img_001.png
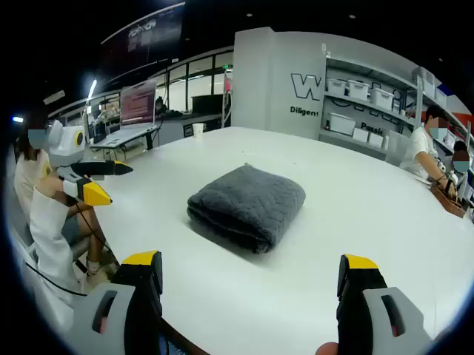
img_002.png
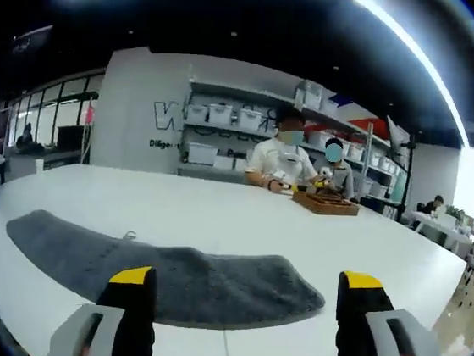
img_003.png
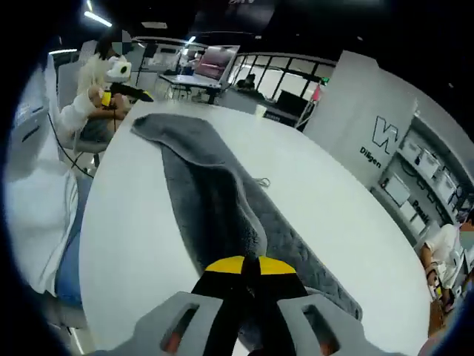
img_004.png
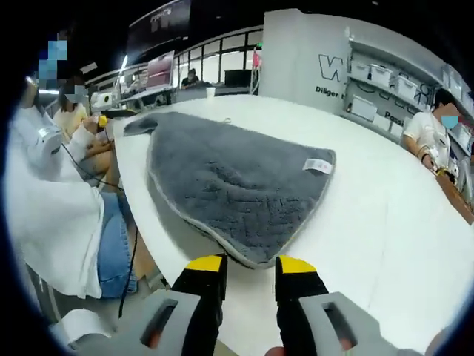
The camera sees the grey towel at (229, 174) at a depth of 23 centimetres.
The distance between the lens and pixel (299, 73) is 220 centimetres.
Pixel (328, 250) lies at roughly 15 centimetres from the camera.
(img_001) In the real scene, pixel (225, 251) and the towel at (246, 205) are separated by 9 centimetres, point to point.
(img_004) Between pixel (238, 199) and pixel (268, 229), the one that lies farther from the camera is pixel (238, 199).
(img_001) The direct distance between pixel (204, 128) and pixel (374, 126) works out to 306 centimetres.
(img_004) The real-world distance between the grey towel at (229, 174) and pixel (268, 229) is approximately 10 centimetres.
